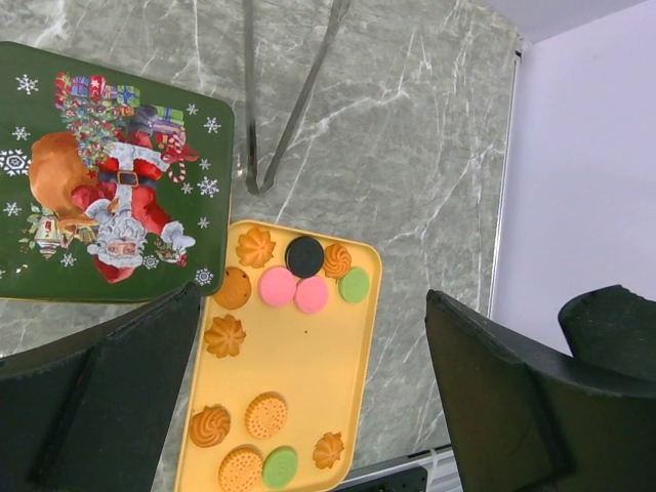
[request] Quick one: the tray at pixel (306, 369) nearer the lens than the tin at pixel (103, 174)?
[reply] No
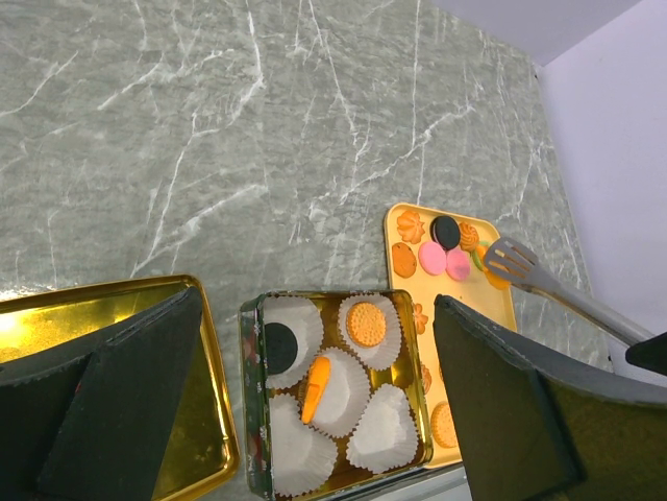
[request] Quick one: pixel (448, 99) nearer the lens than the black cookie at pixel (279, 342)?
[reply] No
